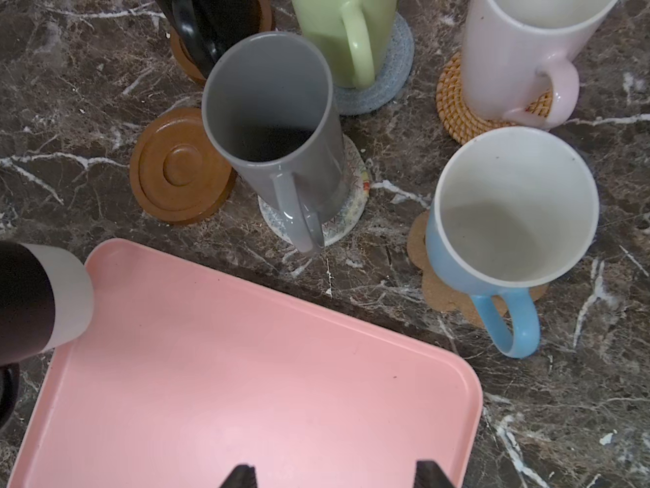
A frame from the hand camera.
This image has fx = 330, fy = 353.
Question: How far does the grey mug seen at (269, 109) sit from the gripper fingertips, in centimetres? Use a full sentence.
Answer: The gap from the gripper tips to the grey mug seen at (269, 109) is around 24.7cm.

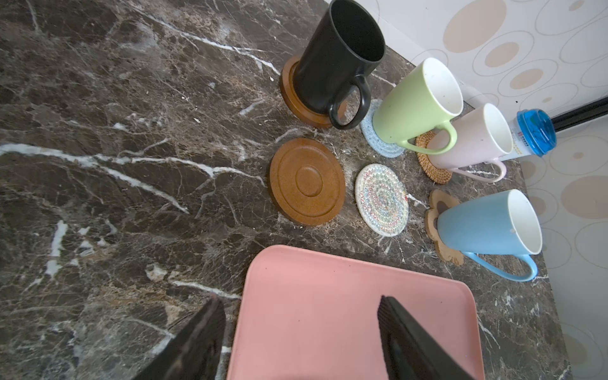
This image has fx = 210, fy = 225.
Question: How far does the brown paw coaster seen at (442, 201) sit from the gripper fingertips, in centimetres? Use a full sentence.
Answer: The gap from the gripper tips to the brown paw coaster seen at (442, 201) is around 40.0cm.

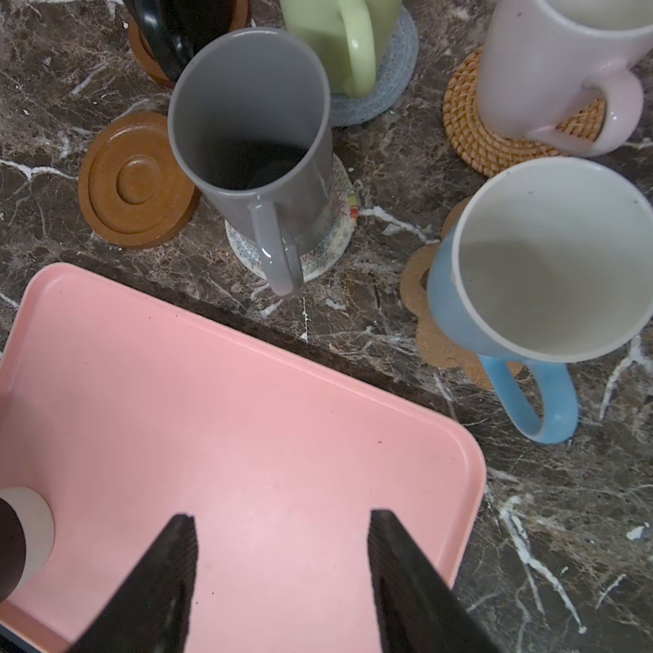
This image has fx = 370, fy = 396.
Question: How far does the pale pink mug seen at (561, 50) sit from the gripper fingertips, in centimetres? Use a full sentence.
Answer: The gap from the gripper tips to the pale pink mug seen at (561, 50) is around 23.3cm.

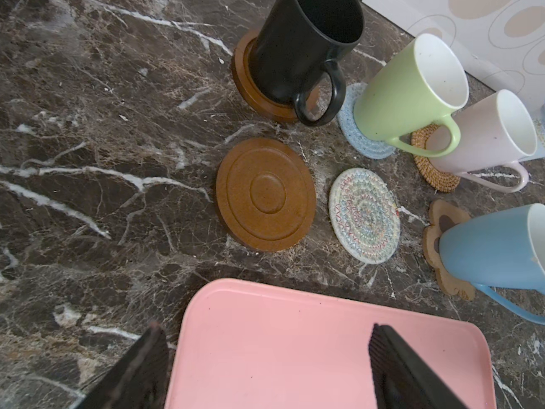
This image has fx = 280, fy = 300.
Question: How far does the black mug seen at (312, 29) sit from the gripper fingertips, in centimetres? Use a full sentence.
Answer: The gap from the gripper tips to the black mug seen at (312, 29) is around 21.9cm.

